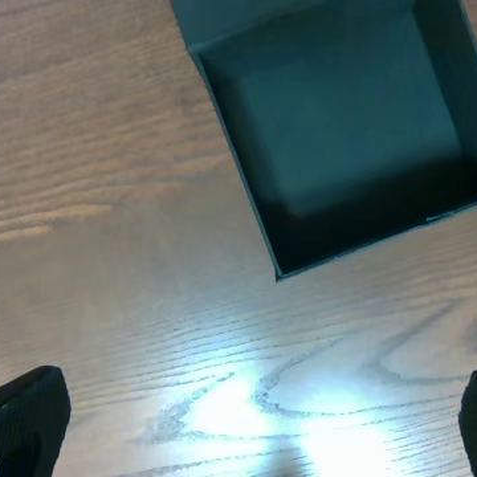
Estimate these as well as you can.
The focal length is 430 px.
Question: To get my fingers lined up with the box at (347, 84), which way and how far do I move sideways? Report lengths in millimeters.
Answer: 78 mm to the right, approximately.

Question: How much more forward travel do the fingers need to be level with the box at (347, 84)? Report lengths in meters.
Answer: Looks like 0.340 m.

